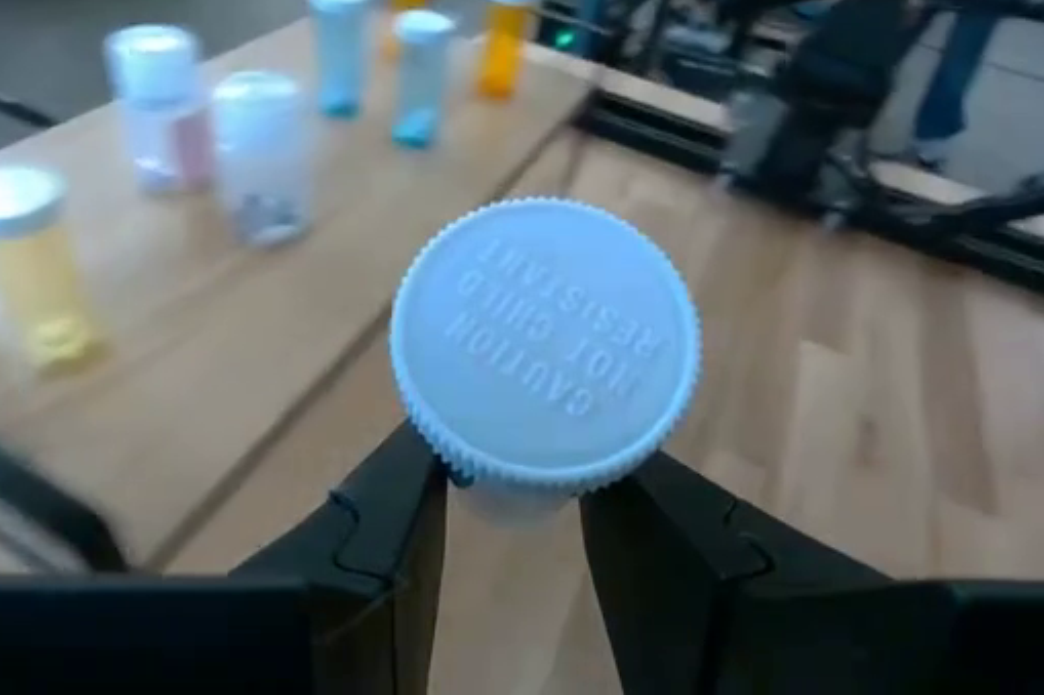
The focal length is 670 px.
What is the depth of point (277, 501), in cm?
35.2
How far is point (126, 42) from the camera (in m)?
0.258
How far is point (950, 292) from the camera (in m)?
0.582
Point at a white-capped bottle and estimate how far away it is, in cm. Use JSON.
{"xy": [154, 72], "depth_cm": 25.5}
